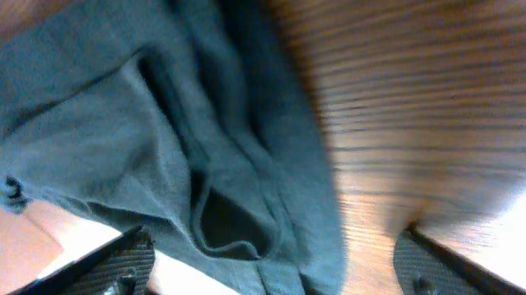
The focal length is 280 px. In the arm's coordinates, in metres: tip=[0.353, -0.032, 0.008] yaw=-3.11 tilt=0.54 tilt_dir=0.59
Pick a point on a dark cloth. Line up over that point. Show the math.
Dark cloth: at (160, 135)
Going straight down, the gripper lands at: (295, 204)
Error right in the image ≈ -0.054 m
Error up in the image ≈ 0.019 m
Image right, in the arm's axes = (cos(yaw), sin(yaw)) = (cos(-3.11), sin(-3.11)) = (-1.000, -0.032)
Image up, in the arm's axes = (-sin(yaw), cos(yaw)) = (0.032, -1.000)
Move = error right × image right + error up × image up = -0.054 × (-1.000, -0.032) + 0.019 × (0.032, -1.000) = (0.055, -0.017) m
Target = tip + move = (0.353, -0.032) + (0.055, -0.017) = (0.408, -0.049) m
Length of the move = √(0.055² + (-0.017)²) = 0.058 m
Lined up already (within 0.02 m)? 0.058 ≥ 0.02, so no
